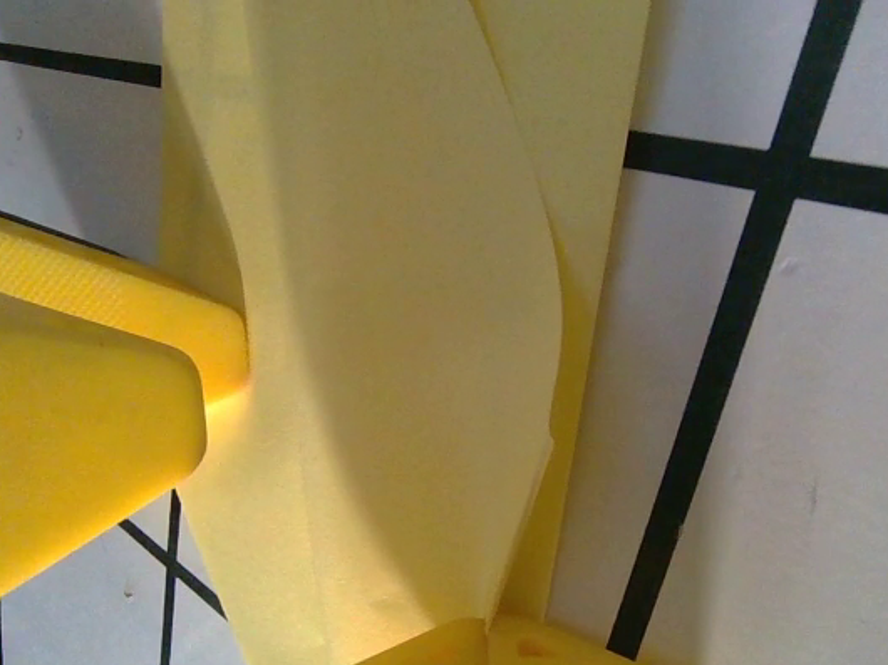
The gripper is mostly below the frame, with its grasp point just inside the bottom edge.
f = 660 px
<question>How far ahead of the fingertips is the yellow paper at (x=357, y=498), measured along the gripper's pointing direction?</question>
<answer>0.021 m</answer>
